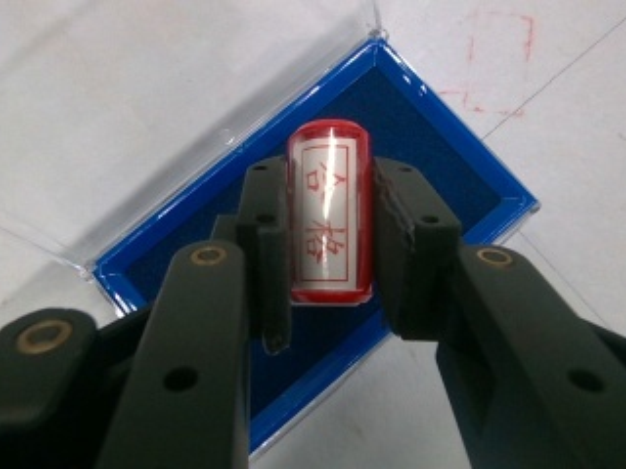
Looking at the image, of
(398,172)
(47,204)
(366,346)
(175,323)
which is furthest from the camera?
(47,204)

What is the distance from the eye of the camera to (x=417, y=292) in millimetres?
87

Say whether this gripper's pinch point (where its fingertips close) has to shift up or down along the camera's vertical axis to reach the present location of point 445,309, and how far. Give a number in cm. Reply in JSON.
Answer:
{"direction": "down", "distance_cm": 2.0}

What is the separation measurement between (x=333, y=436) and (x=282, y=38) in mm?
154

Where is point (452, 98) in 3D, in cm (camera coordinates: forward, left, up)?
(16.8, -5.5, 5.3)

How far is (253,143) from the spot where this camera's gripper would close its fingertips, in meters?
0.053

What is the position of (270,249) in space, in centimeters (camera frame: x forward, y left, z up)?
(8.4, 0.8, -0.3)

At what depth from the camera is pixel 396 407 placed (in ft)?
0.501

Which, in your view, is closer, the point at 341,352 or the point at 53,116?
the point at 341,352

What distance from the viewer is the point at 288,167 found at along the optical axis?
113mm

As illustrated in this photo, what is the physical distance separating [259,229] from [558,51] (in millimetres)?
156

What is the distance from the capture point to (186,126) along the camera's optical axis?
16.6 centimetres

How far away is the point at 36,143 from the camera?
16.4 cm

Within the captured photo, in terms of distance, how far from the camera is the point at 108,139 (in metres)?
0.164

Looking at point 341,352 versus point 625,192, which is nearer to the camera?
point 341,352

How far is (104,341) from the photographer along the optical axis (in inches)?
2.75

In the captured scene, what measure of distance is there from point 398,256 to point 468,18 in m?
0.132

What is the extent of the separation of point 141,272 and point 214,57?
0.296 feet

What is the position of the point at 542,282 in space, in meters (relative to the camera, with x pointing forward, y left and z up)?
(0.074, -0.039, -0.008)

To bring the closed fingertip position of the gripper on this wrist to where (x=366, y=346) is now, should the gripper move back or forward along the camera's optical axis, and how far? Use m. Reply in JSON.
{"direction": "forward", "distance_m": 0.032}

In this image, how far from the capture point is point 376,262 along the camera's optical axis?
107mm

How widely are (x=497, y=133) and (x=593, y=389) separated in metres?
0.130

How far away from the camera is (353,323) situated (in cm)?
14.3

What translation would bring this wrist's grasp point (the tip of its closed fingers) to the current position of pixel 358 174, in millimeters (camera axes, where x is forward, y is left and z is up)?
(-1, -10, 10)

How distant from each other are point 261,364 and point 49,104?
0.435ft

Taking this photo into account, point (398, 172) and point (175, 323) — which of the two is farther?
point (398, 172)

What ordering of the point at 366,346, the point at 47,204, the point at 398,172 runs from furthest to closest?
1. the point at 47,204
2. the point at 366,346
3. the point at 398,172
